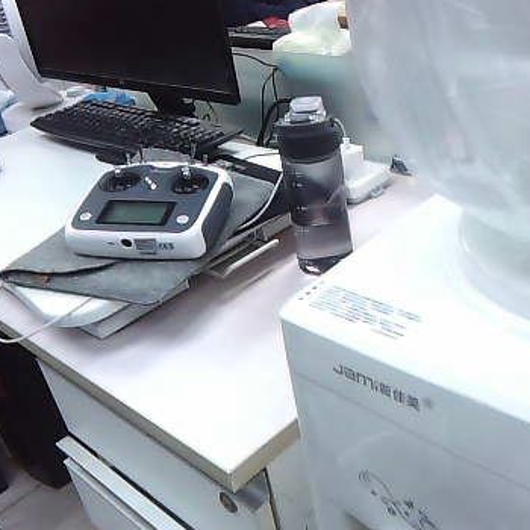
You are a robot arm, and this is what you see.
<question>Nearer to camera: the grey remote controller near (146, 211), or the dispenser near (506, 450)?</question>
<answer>The dispenser.</answer>
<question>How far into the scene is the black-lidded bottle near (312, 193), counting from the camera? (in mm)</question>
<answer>788mm.</answer>
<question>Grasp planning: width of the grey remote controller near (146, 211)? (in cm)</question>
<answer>17.6cm.</answer>
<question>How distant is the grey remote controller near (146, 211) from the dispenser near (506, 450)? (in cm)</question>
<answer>57.3cm.</answer>
